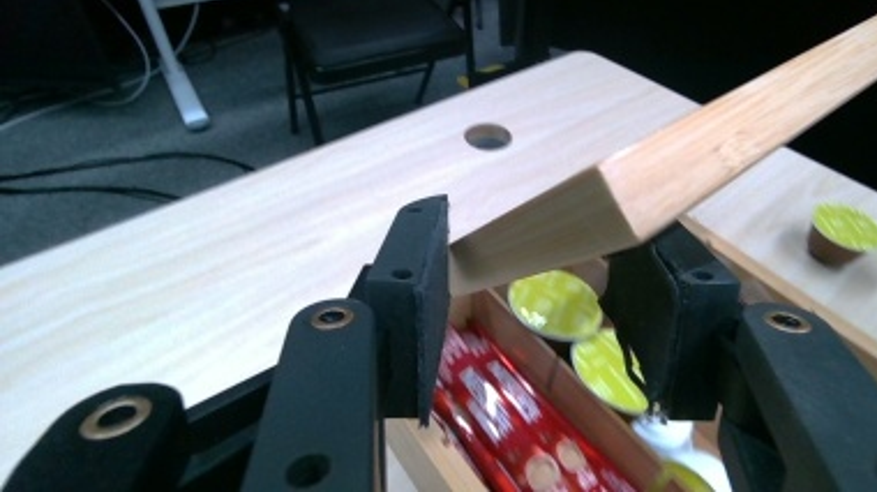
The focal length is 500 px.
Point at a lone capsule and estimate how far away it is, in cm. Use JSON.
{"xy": [845, 229], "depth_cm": 40.2}
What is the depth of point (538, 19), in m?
1.535
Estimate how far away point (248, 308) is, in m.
0.356
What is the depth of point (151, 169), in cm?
141.8
